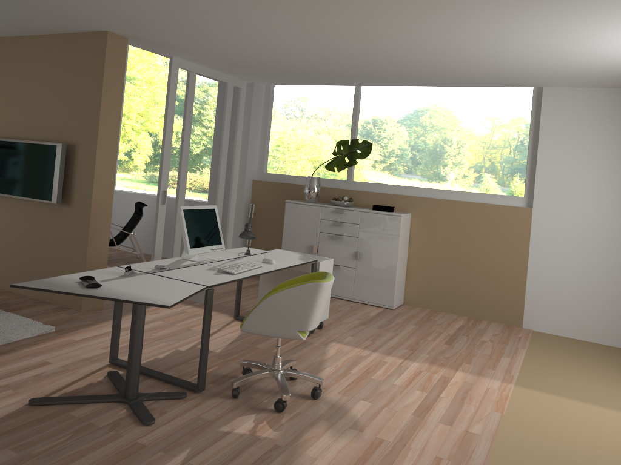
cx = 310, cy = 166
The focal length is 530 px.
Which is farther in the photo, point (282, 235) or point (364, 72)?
point (282, 235)

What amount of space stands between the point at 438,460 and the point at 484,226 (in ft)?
11.5

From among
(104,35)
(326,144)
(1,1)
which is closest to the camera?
(1,1)

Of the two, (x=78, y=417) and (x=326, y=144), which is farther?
(x=326, y=144)

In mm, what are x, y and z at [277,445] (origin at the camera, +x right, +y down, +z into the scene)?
(-178, 1499, 2867)

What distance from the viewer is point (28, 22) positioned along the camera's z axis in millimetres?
4911

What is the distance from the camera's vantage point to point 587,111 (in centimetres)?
560

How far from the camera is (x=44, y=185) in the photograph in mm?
5085

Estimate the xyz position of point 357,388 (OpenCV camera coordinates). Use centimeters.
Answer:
(33, 155, 373)

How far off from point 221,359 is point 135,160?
11.4 m

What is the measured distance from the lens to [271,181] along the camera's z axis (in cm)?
740

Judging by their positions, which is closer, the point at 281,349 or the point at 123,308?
the point at 281,349

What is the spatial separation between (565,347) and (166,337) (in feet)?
12.4

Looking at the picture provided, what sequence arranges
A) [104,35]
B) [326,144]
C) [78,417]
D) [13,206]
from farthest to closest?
[326,144] > [13,206] > [104,35] > [78,417]

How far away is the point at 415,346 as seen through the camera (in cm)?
479

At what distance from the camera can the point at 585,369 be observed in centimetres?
461

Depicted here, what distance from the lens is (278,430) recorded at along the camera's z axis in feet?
9.93

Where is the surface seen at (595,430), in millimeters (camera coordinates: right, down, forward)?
(1812, 1684, 3398)

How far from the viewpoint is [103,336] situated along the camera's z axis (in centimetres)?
433

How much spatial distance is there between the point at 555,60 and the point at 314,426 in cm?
352

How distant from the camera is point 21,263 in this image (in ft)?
17.6

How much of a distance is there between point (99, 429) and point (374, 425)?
156cm

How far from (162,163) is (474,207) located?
3.55 meters
